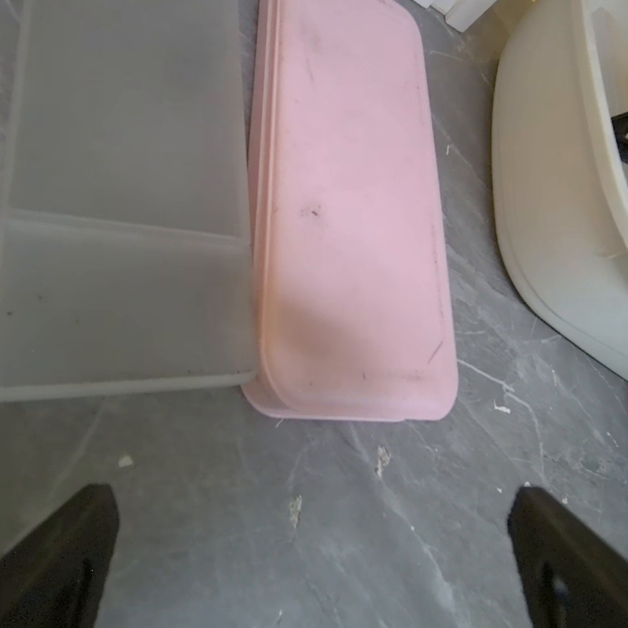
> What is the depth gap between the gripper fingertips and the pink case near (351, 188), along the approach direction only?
About 10.1 cm, forward only.
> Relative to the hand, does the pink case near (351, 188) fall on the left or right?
Easy: right.
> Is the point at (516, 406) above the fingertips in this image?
Yes.
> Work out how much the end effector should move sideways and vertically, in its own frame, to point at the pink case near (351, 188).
Move the gripper 1.8 cm right and 4.1 cm up.
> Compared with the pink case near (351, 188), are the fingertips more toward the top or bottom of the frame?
The fingertips are closer to the bottom edge than the pink case near (351, 188).
